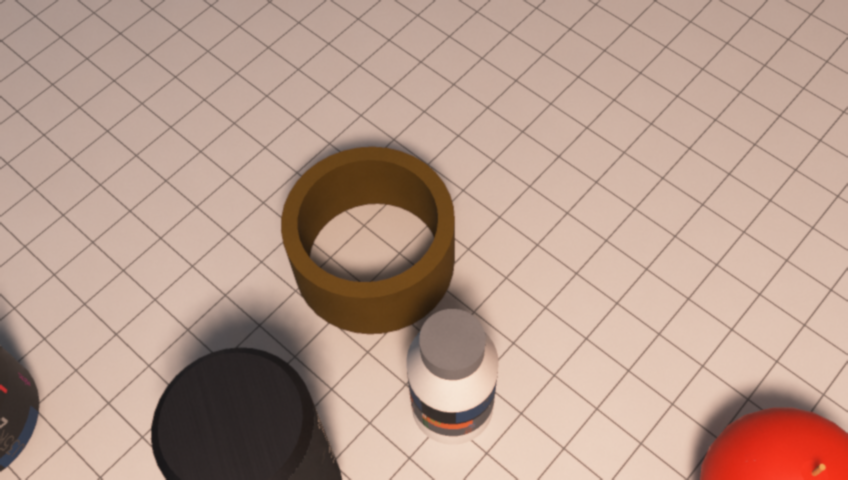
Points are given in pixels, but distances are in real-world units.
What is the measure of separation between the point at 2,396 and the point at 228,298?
13.0 cm

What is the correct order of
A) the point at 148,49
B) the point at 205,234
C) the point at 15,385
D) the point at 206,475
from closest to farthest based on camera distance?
the point at 206,475 < the point at 15,385 < the point at 205,234 < the point at 148,49

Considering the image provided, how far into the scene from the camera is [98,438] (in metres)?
0.496

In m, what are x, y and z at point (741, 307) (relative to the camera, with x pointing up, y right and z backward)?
(-0.038, 0.178, -0.523)

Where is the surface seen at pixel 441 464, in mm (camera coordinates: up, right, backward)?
(-117, 9, -485)

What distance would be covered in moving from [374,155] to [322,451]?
0.184 metres

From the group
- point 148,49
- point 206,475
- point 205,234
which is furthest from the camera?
point 148,49

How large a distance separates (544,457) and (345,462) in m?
0.104

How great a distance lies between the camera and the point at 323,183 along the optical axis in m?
0.521

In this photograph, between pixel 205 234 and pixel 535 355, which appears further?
pixel 205 234

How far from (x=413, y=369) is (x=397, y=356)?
77 mm

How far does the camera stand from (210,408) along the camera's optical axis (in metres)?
0.375

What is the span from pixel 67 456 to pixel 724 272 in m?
0.376

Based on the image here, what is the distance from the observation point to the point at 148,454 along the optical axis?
49.2 centimetres

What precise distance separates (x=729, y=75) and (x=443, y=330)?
298 mm

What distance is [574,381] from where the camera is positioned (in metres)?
0.505

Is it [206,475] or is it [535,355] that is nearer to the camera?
[206,475]

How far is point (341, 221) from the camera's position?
0.557m

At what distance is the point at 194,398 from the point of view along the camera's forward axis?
14.86 inches

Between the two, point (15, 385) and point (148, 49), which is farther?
point (148, 49)

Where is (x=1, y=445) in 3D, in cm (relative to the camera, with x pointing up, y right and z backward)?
(-10.4, -21.3, -46.9)

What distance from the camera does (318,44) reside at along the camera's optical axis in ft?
2.044

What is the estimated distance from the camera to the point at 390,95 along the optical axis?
601 millimetres
